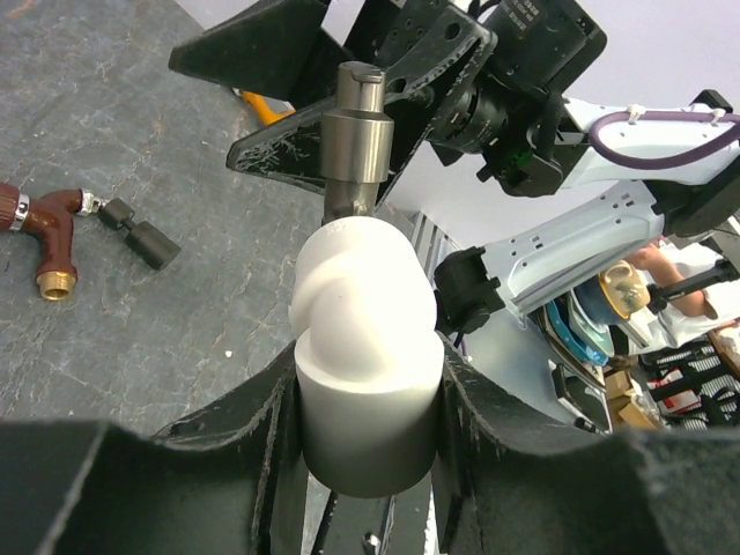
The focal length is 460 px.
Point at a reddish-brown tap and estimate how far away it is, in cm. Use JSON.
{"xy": [52, 237], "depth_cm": 35.0}
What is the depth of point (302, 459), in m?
0.110
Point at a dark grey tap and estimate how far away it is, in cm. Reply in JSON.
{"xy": [356, 132], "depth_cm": 12.0}
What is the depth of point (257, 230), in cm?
54.4
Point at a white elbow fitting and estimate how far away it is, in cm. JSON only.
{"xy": [364, 335], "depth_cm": 9.6}
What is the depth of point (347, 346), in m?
0.096
